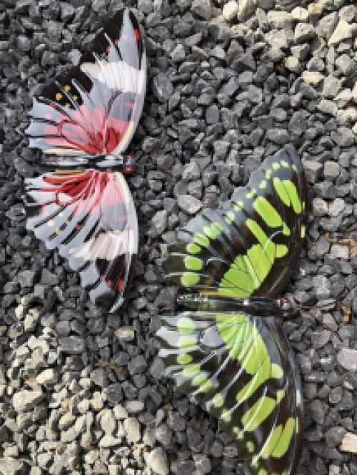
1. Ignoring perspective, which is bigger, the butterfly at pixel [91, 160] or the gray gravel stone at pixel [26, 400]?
The butterfly
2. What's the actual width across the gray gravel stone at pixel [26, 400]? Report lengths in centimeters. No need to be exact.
Approx. 2 centimeters
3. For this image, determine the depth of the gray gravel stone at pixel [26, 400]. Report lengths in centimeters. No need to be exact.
Approx. 68 centimeters
